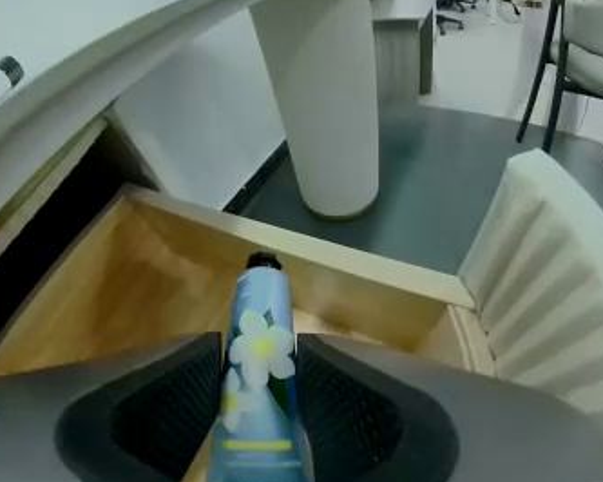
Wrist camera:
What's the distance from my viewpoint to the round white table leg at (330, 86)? 0.577 m.
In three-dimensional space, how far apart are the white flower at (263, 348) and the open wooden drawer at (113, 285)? 0.220 m.
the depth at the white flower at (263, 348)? 0.104 m.
